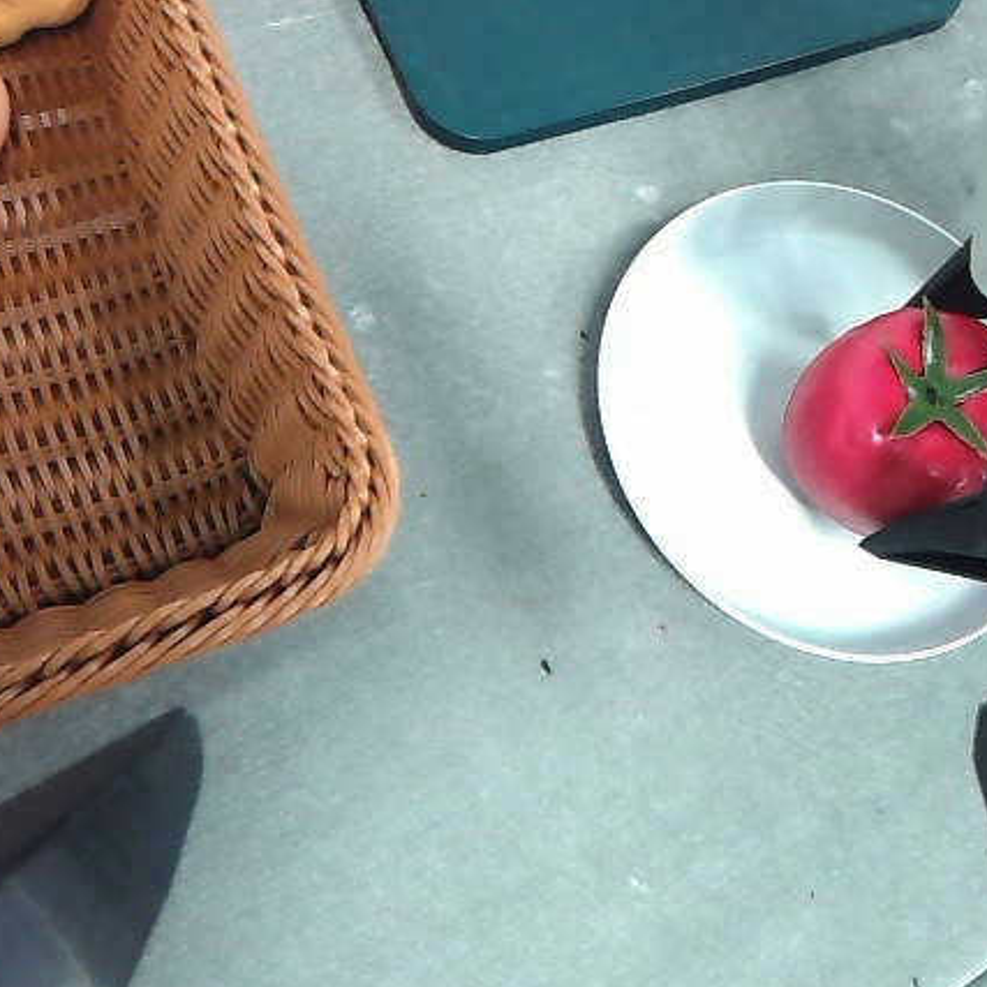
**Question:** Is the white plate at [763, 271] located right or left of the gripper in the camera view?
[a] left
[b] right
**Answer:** b

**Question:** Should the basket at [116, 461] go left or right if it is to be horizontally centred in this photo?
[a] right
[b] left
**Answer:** a

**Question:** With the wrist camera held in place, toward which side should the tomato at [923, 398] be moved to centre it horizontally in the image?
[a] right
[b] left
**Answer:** b

